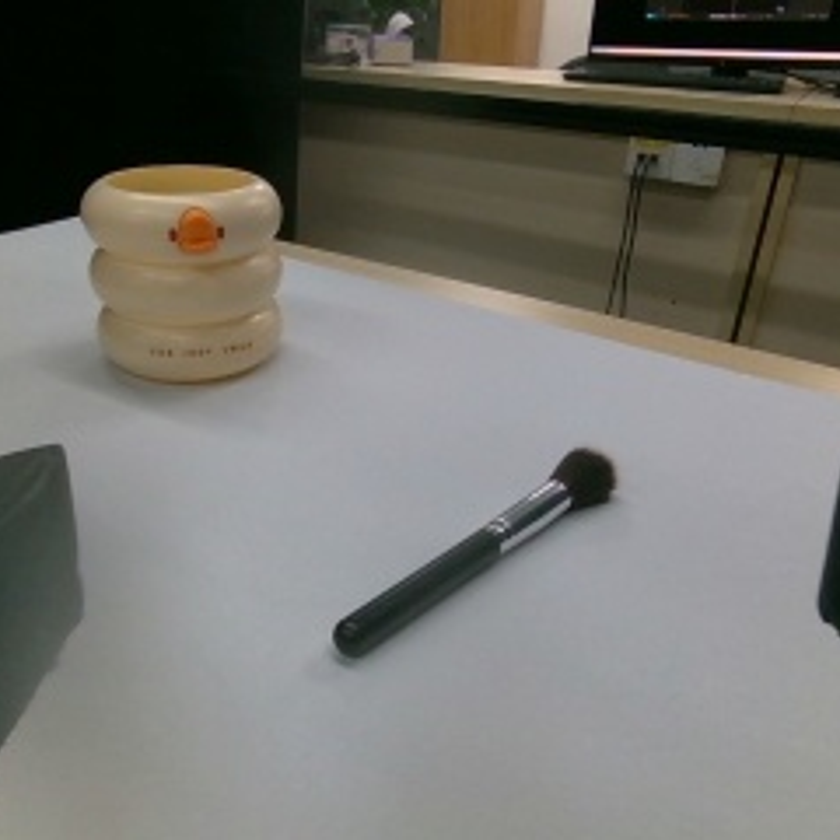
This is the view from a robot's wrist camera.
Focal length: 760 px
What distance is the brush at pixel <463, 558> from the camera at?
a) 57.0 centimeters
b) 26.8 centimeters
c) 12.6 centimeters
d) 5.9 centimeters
b)
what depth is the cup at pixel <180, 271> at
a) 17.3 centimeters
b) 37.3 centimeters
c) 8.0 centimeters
b)
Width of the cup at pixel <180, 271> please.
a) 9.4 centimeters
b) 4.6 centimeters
a)
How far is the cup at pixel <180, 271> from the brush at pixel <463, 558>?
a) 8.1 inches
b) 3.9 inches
a)
